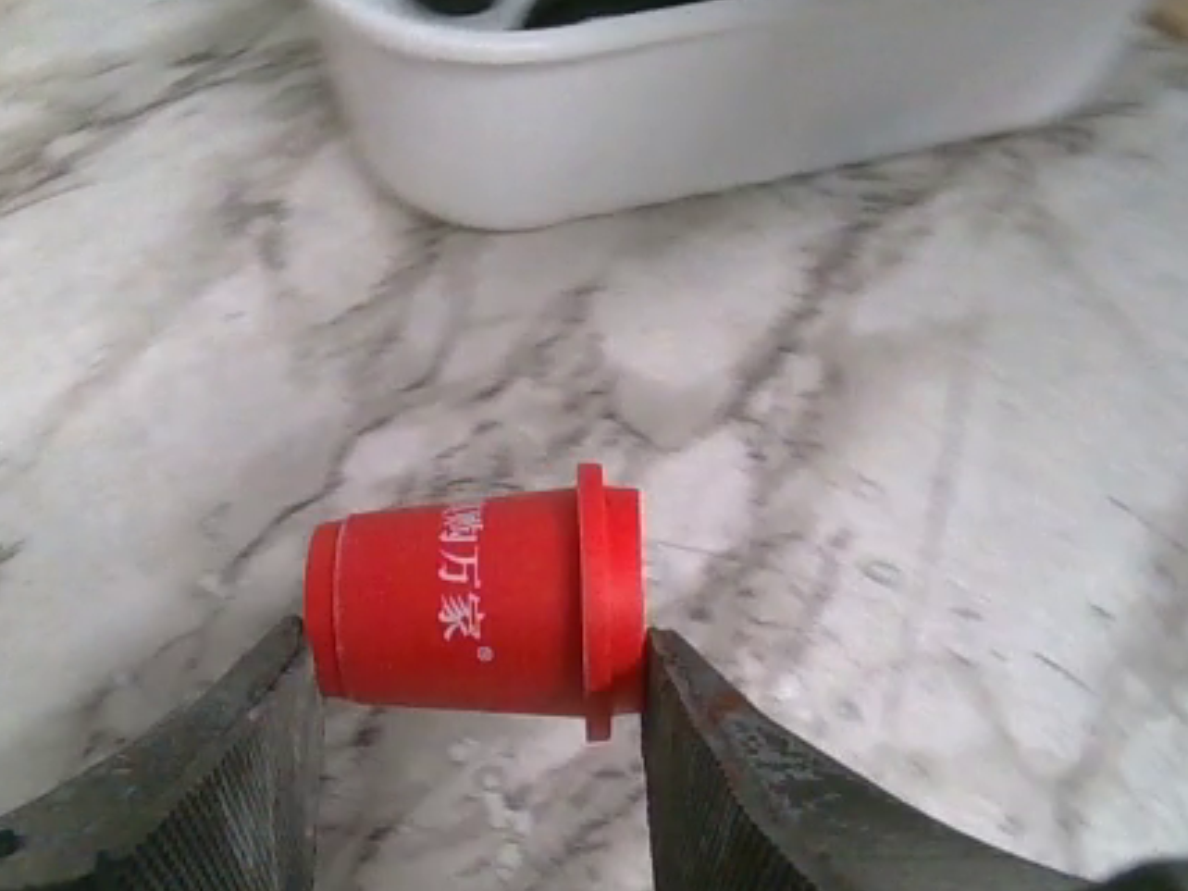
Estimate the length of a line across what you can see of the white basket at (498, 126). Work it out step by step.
Actual size ≈ 21.0 cm
Opposite edges: (323, 38), (1125, 38)
Size in pixels = 1125 − 323 = 802 px
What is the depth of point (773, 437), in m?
0.25
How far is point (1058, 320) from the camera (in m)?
0.28
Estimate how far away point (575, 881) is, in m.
0.20
